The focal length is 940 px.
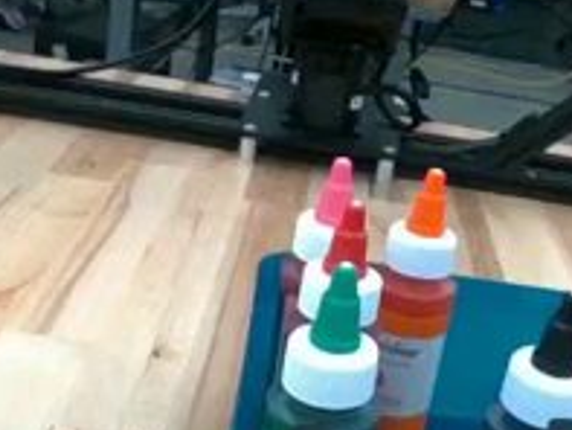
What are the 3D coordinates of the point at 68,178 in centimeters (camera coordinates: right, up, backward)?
(-14.8, 2.3, -66.4)

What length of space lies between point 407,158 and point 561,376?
0.50 meters

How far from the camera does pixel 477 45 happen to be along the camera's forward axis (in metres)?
3.34

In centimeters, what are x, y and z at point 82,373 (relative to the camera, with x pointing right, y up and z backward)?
(-9.2, -7.3, -43.2)

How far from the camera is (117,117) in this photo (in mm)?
783

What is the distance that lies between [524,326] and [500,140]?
37.0 cm

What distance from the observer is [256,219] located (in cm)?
64.4

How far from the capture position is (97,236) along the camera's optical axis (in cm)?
58.0

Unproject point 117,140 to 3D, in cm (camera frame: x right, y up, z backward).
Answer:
(-12.9, 5.6, -75.6)

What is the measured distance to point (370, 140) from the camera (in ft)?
2.48

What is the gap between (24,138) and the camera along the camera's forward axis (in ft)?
2.39

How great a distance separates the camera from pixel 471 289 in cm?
41.4

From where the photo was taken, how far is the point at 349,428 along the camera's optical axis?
0.28 m

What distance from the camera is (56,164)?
0.69 m

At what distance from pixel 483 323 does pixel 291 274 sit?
0.10m
